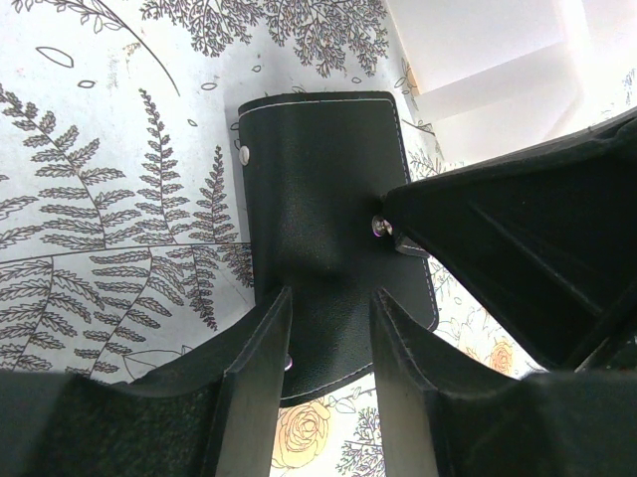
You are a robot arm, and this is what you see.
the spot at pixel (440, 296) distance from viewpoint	217 mm
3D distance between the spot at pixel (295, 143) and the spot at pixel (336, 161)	18 mm
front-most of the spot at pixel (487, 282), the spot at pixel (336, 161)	The spot at pixel (487, 282)
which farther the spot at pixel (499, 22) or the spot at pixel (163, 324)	The spot at pixel (499, 22)
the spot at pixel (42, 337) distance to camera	113 mm
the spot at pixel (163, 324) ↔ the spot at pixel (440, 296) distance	139 mm
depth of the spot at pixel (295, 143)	144 mm
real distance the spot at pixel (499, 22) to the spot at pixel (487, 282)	106 mm
